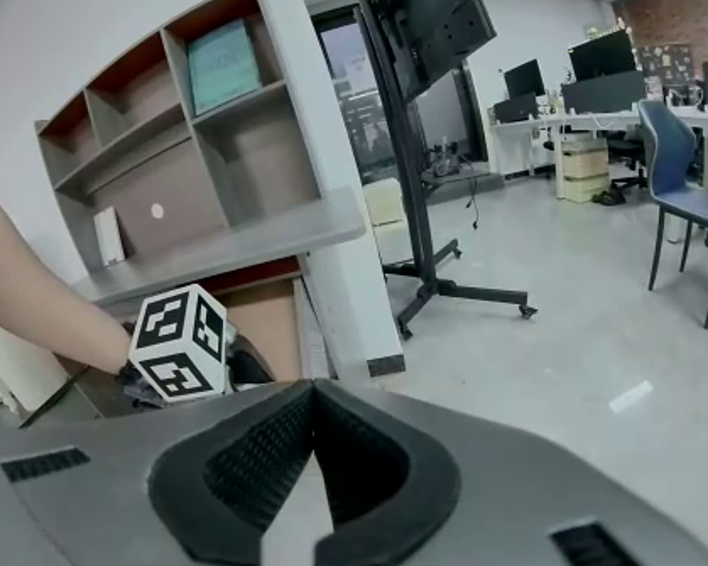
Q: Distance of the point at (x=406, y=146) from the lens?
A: 37.2 inches
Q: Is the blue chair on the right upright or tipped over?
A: Upright
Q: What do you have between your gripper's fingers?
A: Nothing that can be seen
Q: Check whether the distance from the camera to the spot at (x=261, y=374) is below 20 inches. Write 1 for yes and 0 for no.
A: 1
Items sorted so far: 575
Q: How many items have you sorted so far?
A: You have sorted 575 items so far.
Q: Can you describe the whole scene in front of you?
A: You are in an office-like room with a pale, shiny floor. On the left is a grey shelving unit with a desk surface, and a person's arm reaches in beside a cube with black and white markers. Further back are a screen on a black stand, desks with monitors and a blue chair.
